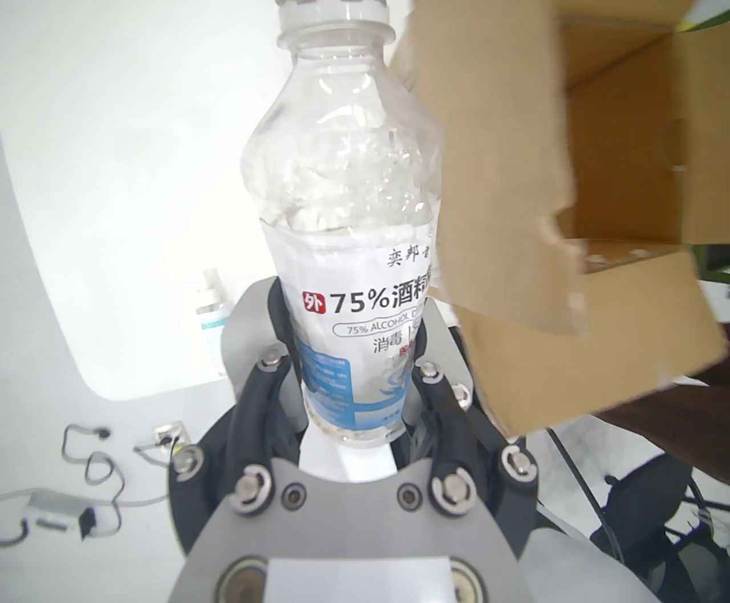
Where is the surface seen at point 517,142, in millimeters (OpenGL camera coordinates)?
(87, 87, -141)

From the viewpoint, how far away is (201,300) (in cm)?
34.2

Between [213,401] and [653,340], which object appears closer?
[653,340]

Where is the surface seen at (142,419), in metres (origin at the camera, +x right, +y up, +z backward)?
(-0.798, -0.435, -0.979)

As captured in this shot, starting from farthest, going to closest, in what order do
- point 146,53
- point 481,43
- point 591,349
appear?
point 146,53
point 591,349
point 481,43

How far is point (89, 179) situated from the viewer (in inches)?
12.50

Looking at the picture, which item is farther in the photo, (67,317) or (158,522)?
(158,522)

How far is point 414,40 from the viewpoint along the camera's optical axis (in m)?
0.192

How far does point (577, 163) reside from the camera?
391 millimetres

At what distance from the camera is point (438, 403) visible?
8.1 centimetres

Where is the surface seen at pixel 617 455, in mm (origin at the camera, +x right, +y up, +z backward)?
(1480, -859, -1414)

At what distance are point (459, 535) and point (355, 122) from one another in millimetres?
97

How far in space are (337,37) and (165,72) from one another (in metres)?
0.395

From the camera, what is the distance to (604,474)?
56.01 inches

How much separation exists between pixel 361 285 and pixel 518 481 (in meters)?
0.065

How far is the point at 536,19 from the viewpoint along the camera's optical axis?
110 millimetres

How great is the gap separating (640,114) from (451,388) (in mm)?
453

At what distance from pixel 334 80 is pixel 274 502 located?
0.102 m

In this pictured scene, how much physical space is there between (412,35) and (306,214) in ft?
0.730

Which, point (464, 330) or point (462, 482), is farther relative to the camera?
point (464, 330)

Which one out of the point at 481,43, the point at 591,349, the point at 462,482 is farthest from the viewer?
the point at 591,349

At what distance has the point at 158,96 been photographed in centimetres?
31.1

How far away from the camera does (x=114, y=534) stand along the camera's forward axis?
1049mm
